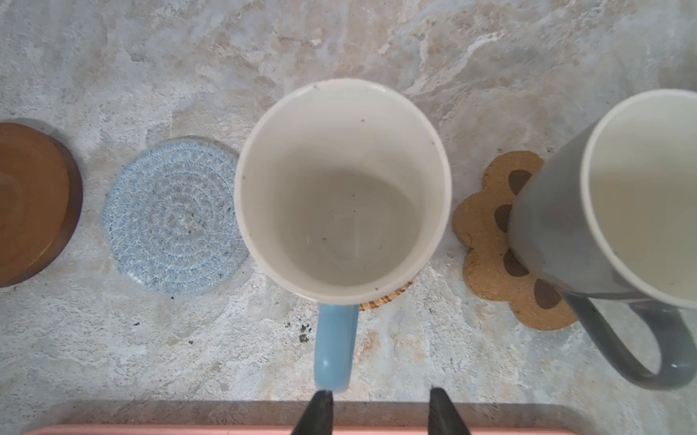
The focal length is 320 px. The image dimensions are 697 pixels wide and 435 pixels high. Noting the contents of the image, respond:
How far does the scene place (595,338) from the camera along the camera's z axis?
0.161 meters

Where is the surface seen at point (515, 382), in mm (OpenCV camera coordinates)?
(114, 105, 210)

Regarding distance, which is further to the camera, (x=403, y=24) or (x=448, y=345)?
(x=403, y=24)

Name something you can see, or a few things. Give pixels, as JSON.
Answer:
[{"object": "grey mug", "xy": [677, 198]}]

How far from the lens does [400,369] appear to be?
0.218 m

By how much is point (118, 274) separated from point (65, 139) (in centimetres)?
11.1

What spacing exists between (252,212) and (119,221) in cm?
17.4

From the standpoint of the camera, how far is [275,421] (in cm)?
22.1

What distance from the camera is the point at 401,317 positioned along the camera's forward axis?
0.224m

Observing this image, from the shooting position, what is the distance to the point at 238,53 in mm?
273

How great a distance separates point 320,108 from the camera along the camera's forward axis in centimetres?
14.3

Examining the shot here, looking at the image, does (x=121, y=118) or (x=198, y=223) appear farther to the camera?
(x=121, y=118)

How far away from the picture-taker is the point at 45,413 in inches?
9.26

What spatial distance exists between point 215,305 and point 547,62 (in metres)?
0.309

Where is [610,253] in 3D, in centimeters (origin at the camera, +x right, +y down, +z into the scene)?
(10.0, 1.3, 11.4)

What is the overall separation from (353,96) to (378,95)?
11 mm

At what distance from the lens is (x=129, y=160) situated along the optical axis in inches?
10.40
